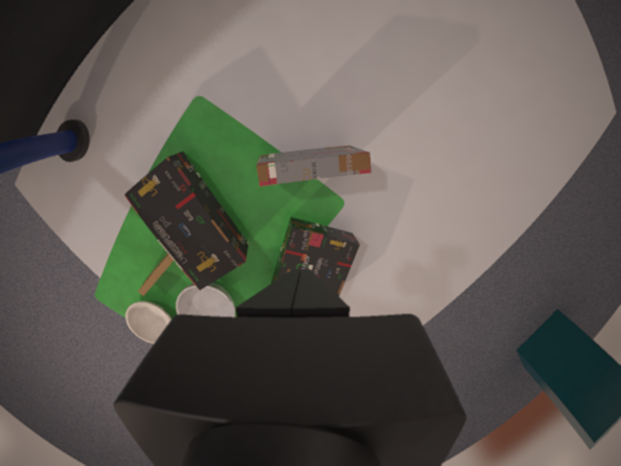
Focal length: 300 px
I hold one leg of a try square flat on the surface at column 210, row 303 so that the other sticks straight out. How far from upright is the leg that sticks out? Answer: 0°
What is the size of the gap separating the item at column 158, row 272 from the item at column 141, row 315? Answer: 0.04 meters
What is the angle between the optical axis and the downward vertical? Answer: 23°
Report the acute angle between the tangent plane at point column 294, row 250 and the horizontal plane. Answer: 0°
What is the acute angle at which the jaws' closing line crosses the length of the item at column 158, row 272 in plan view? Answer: 40°
